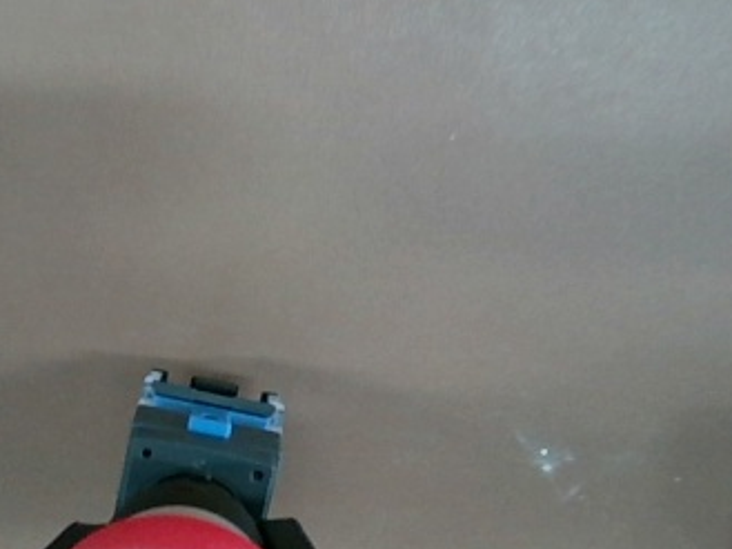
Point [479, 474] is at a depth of 0.23 m.
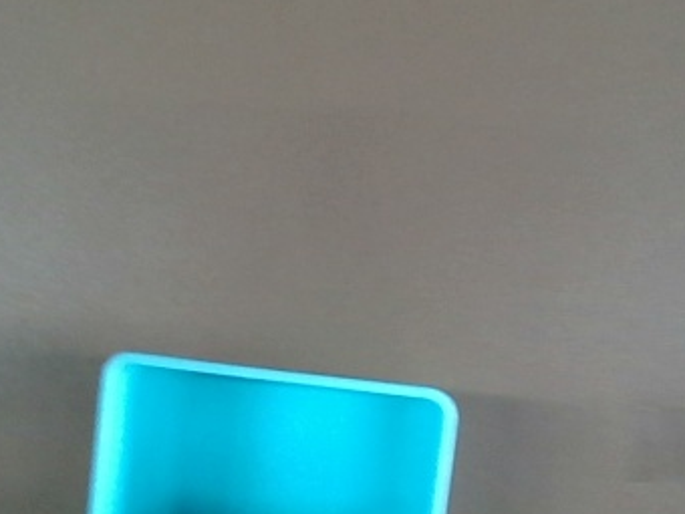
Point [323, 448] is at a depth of 0.30 m.
